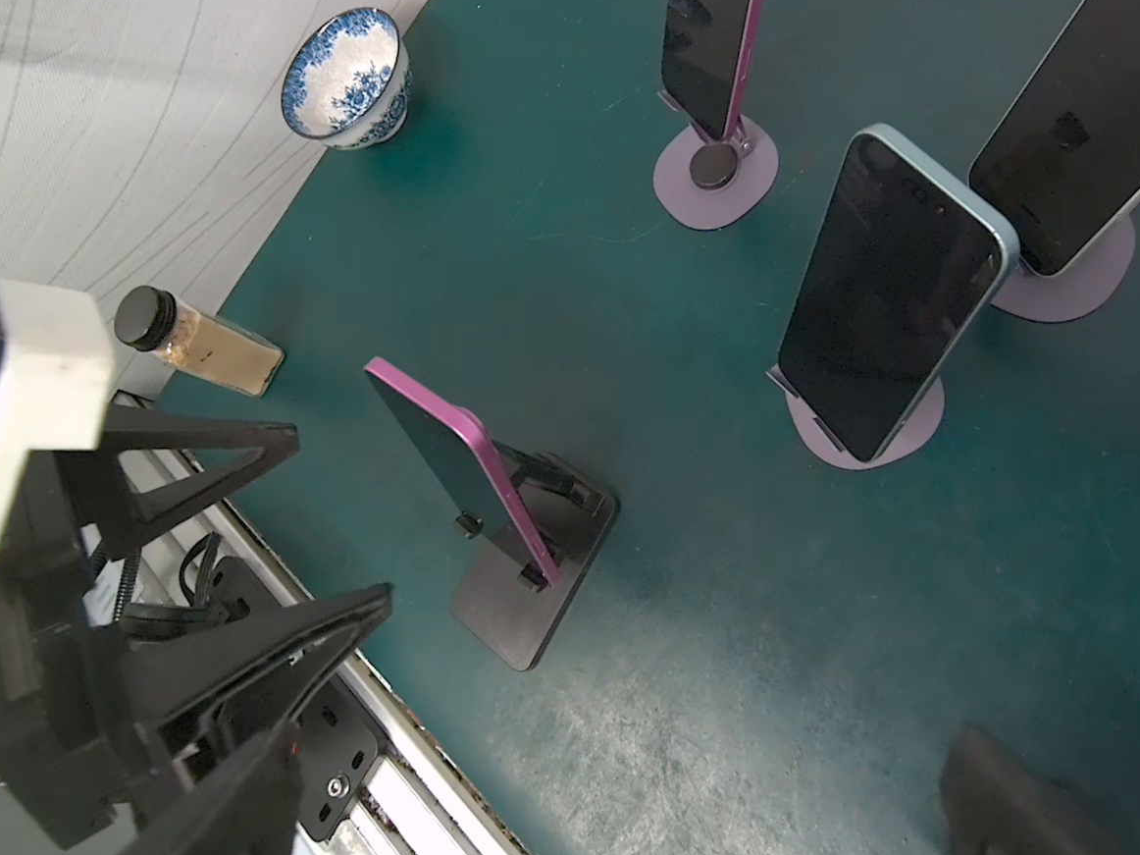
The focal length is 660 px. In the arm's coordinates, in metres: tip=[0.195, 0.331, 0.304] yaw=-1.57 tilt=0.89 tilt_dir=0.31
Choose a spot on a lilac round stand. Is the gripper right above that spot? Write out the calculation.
Lilac round stand: pixel (701, 207)
Going straight down, the gripper lands at: (806, 702)
Offset right in the picture ≈ -0.042 m
Offset up in the picture ≈ 0.294 m
Picture right, in the arm's axes = (cos(yaw), sin(yaw)) = (cos(-1.57), sin(-1.57)) = (0.001, -1.000)
Picture up, in the arm's axes = (-sin(yaw), cos(yaw)) = (1.000, 0.001)
Move = offset right × picture right + offset up × picture up = -0.042 × (0.001, -1.000) + 0.294 × (1.000, 0.001) = (0.294, 0.042) m
Goal = tip + move = (0.195, 0.331) + (0.294, 0.042) = (0.489, 0.373) m
Distance to move = √(0.294² + 0.042²) = 0.297 m
Lined up (within 0.02 m)? 0.297 ≥ 0.02, so no
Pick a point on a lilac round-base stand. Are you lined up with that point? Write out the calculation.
Lilac round-base stand: pixel (1062, 297)
Going straight down, the gripper lands at: (806, 702)
Offset right in the picture ≈ 0.154 m
Offset up in the picture ≈ 0.195 m
Picture right, in the arm's axes = (cos(yaw), sin(yaw)) = (cos(-1.57), sin(-1.57)) = (0.001, -1.000)
Picture up, in the arm's axes = (-sin(yaw), cos(yaw)) = (1.000, 0.001)
Move = offset right × picture right + offset up × picture up = 0.154 × (0.001, -1.000) + 0.195 × (1.000, 0.001) = (0.195, -0.154) m
Goal = tip + move = (0.195, 0.331) + (0.195, -0.154) = (0.390, 0.177) m
Distance to move = √(0.195² + (-0.154)²) = 0.248 m
Lined up (within 0.02 m)? 0.248 ≥ 0.02, so no
